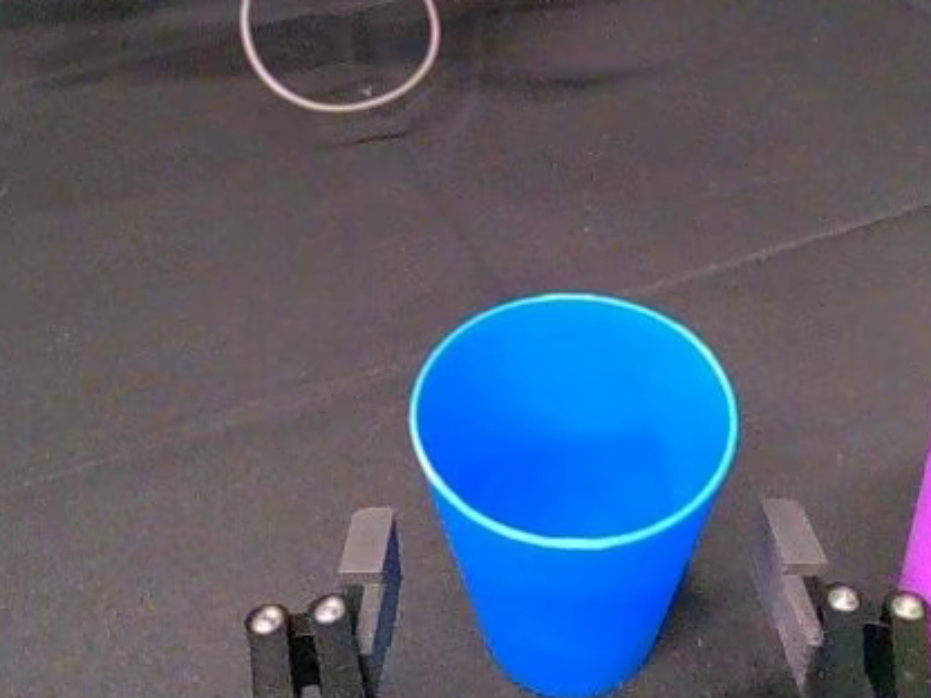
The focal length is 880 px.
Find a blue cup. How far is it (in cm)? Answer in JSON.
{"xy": [574, 419], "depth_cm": 21.6}
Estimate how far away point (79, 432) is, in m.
0.27
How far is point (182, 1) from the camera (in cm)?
52.3
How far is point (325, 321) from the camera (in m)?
0.31
